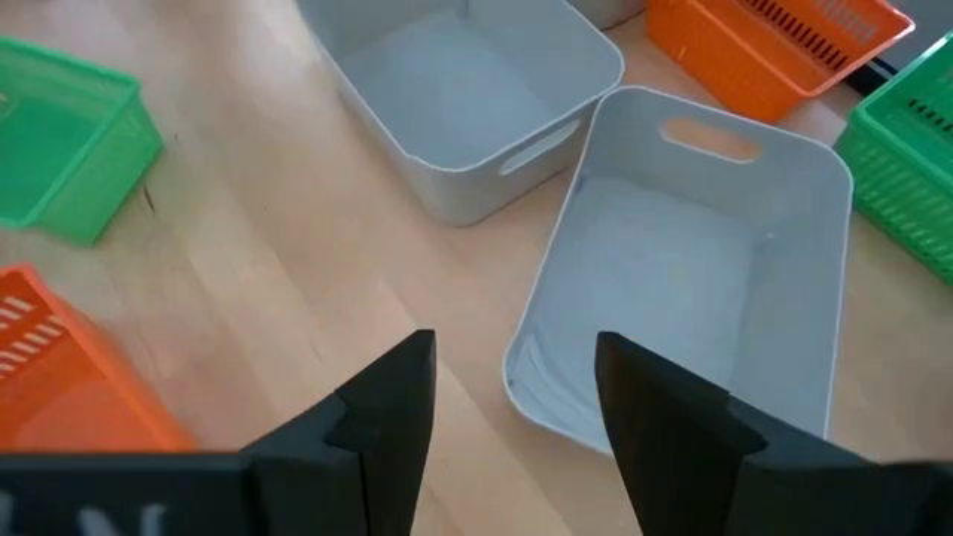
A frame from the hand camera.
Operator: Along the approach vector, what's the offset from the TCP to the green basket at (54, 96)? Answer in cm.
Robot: 26.1
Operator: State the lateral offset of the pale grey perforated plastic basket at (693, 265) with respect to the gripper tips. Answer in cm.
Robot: right by 13.2
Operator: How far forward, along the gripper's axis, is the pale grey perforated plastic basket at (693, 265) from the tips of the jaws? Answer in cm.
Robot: 20.1
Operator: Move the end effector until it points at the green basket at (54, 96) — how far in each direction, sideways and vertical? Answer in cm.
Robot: left by 30.8, up by 5.1
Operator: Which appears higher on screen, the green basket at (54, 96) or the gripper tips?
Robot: the green basket at (54, 96)
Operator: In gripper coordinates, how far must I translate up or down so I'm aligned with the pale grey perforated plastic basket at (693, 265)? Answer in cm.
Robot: down by 5.4
